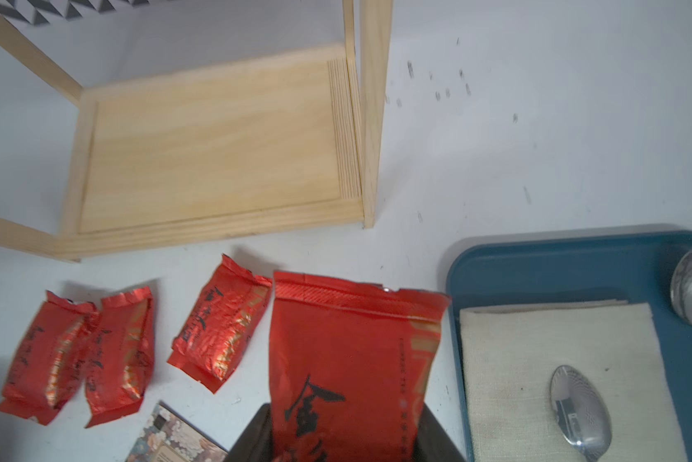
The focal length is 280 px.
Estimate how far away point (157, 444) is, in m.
0.235
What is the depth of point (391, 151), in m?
0.277
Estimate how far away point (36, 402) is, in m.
0.236
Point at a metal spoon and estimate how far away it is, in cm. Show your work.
Position in the image: (580, 410)
Edge pixels: (563, 435), (607, 413)
Size in pixels = sqrt((607 - 563)**2 + (435 - 413)**2) = 49 px
Real size ~ 3.7 cm
Depth = focal length * real size / size in pixels = 280 * 3.7 / 49 = 21.1 cm
